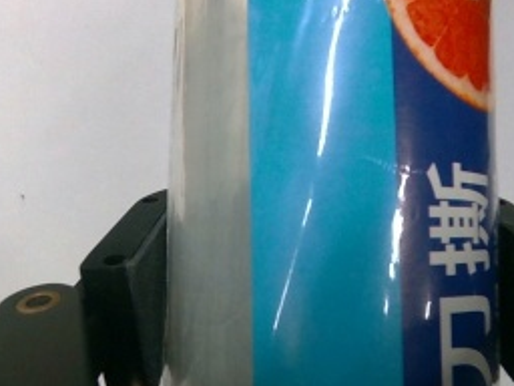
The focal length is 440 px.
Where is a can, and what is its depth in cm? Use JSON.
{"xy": [334, 332], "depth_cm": 6.5}
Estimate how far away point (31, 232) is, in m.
0.226
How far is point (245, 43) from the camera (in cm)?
6.9
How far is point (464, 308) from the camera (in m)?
0.070
